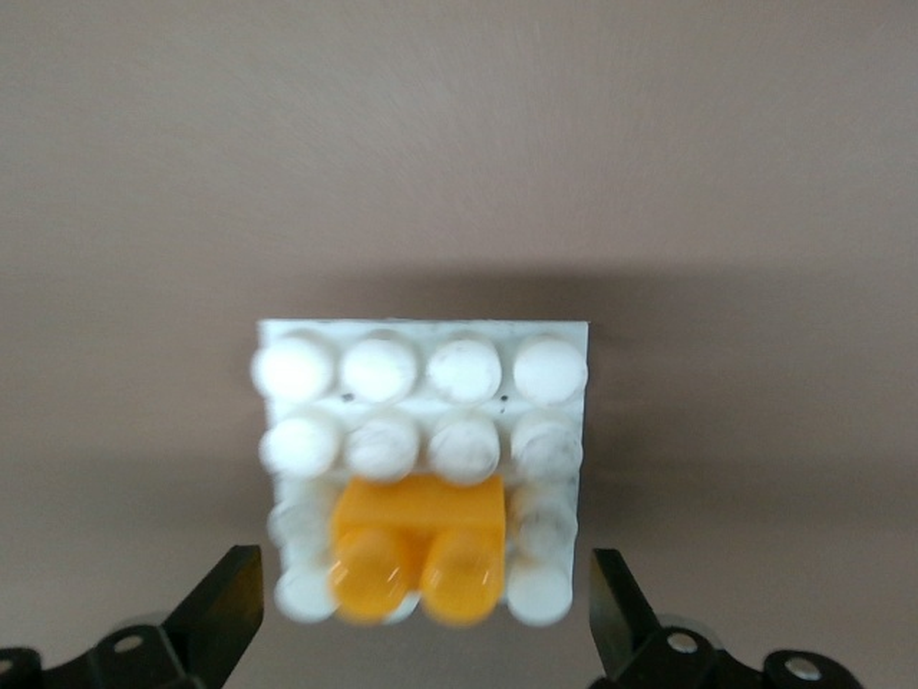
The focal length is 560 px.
### Robot, how far are your fingertips from the yellow block near <419, 553>? Answer in inches. Answer in a sentence.
That's about 0.9 inches.

